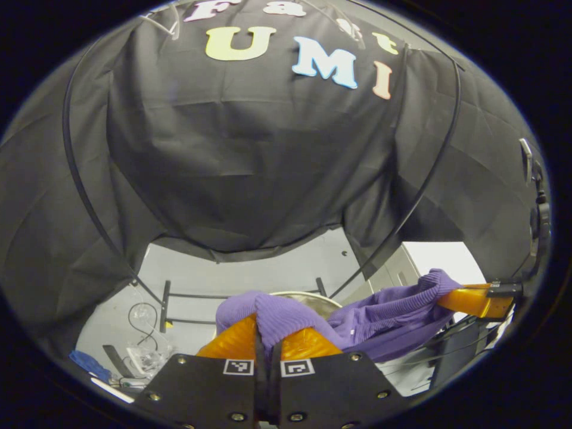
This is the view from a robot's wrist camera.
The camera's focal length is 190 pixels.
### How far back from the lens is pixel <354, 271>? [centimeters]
Roughly 108.2 cm

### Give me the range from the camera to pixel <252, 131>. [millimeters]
Roughly 689 mm

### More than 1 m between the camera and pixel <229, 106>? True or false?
False

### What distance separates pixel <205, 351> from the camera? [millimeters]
Roughly 67 mm

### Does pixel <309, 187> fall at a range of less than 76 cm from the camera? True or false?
False

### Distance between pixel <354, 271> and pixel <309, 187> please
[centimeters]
Roughly 64.6 cm

